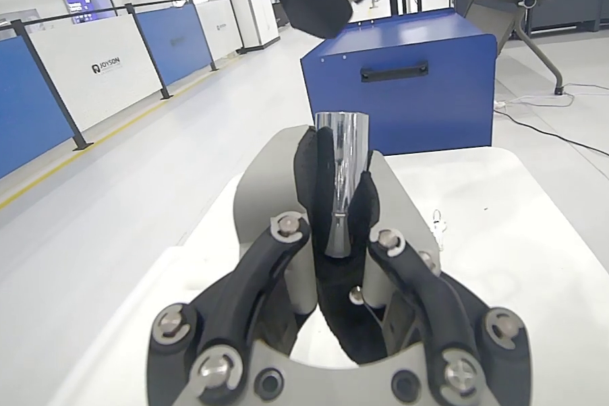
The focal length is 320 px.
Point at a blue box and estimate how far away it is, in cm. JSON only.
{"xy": [422, 74], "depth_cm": 66.0}
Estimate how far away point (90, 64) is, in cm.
318.7
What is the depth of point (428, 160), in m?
0.665
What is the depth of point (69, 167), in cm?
265.8
